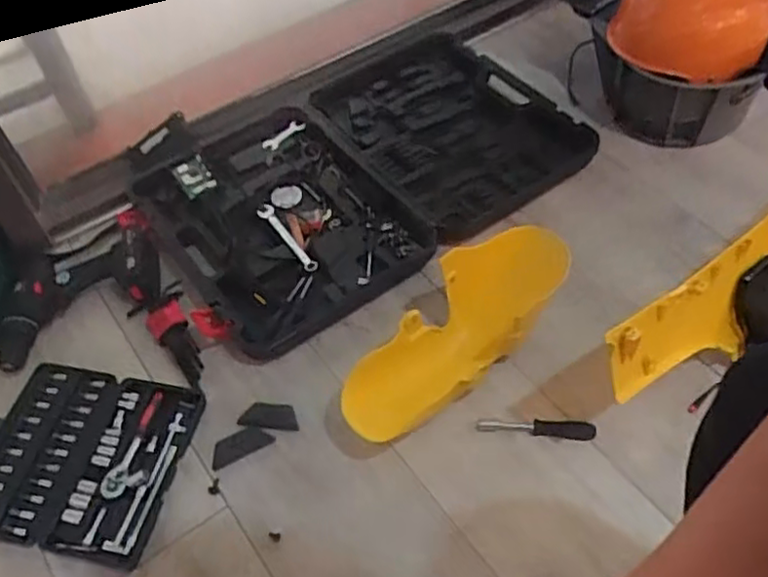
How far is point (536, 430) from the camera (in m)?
0.87
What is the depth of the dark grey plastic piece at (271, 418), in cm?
89.3
